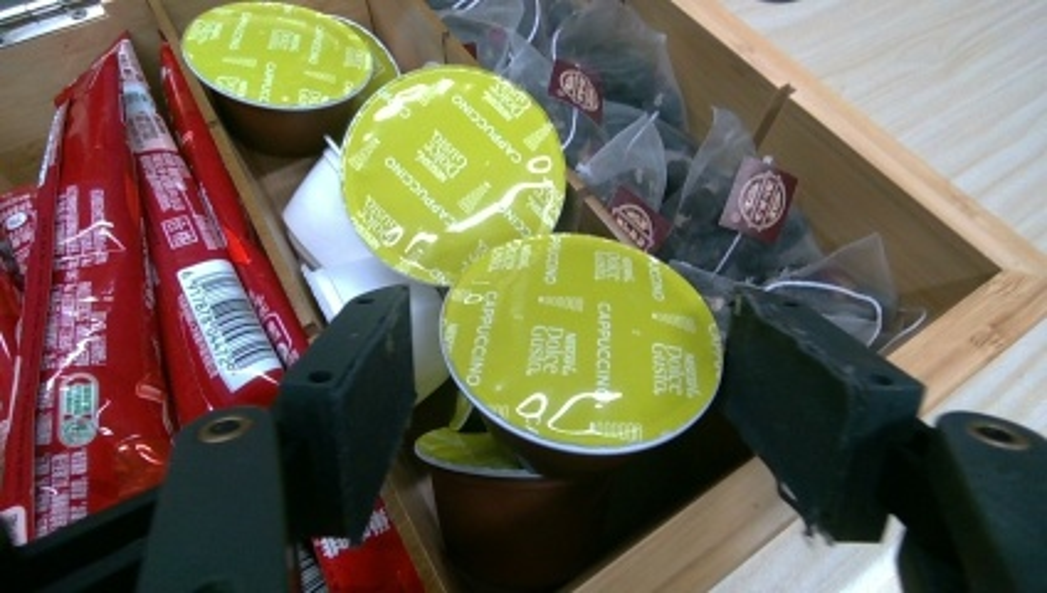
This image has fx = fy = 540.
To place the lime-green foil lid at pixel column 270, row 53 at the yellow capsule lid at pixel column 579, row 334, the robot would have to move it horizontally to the right in the image.
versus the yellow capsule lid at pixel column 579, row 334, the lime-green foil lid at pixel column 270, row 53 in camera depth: farther
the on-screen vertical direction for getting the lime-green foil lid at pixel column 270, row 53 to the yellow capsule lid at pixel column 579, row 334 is down
